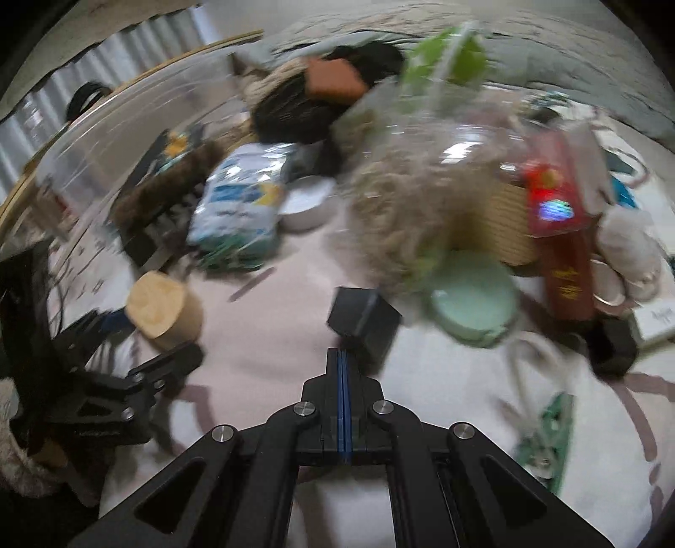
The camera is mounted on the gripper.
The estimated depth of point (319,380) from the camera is 10 centimeters.
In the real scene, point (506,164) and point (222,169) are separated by 20 centimeters, point to point.
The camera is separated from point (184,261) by 20 centimeters.
